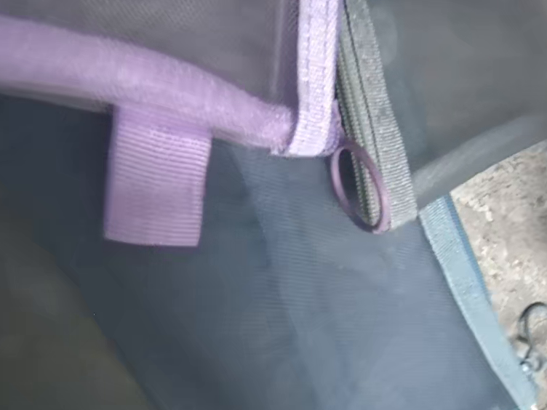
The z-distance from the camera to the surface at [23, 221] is 10 centimetres.
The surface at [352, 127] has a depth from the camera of 13 centimetres.
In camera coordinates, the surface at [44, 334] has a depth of 10 centimetres.
